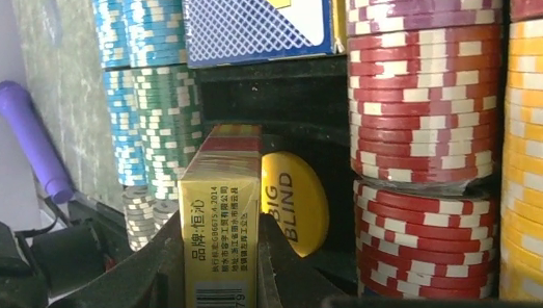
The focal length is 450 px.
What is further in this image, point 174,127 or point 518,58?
point 174,127

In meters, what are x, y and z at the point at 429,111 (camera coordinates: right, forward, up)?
(0.038, 0.111, 0.010)

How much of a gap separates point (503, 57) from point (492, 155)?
2.4 cm

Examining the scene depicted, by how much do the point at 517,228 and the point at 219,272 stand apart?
69 millimetres

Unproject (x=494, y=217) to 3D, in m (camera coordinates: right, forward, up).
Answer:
(0.057, 0.119, -0.017)

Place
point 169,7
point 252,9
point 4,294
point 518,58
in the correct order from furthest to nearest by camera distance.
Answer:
point 4,294 > point 169,7 > point 252,9 > point 518,58

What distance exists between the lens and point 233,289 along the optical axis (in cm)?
11.5

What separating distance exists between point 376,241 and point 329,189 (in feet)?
0.213

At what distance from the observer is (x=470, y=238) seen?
11.7 centimetres

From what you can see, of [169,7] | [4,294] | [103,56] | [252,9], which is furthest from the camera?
[4,294]

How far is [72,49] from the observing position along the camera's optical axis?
17.26 inches

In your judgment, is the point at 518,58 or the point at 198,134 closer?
the point at 518,58

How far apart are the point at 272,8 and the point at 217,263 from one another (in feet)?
0.306

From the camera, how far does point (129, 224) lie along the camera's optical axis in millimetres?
273

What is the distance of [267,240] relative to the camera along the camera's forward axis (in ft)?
0.372

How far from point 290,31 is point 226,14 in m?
0.038

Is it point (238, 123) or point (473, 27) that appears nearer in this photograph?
point (473, 27)

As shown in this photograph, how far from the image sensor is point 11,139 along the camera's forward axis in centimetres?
64.8

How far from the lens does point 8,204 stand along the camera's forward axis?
0.654 metres

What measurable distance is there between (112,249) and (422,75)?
1.252ft

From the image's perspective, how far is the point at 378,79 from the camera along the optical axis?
116 millimetres

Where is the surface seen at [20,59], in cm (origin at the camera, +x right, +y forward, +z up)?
(-36.2, 62.7, 13.5)

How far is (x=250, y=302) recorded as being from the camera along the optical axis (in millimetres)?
116
